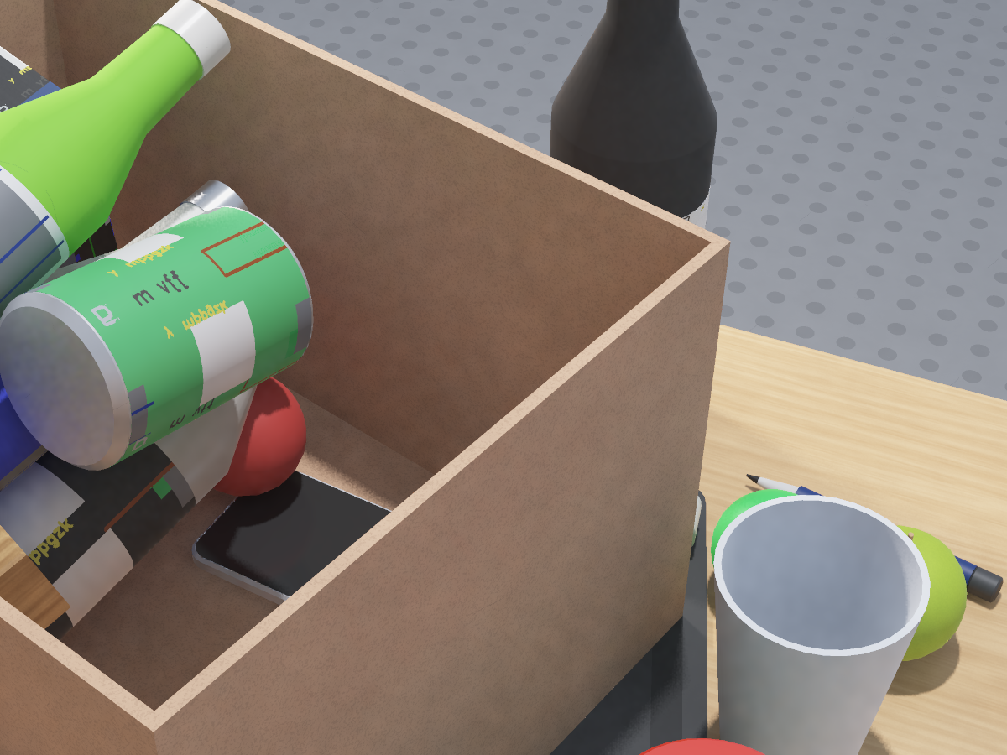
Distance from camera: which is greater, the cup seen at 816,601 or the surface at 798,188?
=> The surface at 798,188
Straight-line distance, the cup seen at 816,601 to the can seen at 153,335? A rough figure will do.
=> 307 millimetres
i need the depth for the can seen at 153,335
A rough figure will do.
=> 676 millimetres
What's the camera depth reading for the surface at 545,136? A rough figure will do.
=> 2330 millimetres
